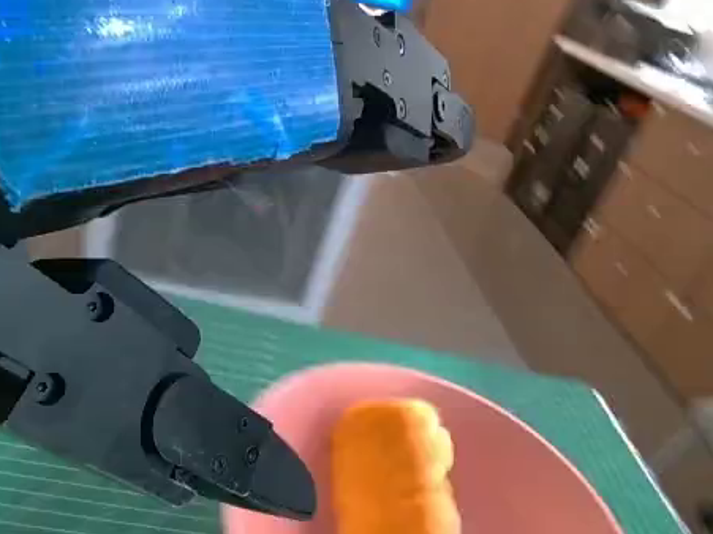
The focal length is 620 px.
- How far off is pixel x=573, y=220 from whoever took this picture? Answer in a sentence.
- In this image, the depth of pixel x=573, y=220 is roughly 2.90 m.
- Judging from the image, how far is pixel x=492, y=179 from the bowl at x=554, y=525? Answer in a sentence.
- A straight line from pixel x=492, y=179 to the bowl at x=554, y=525 would be 3.48 m long.
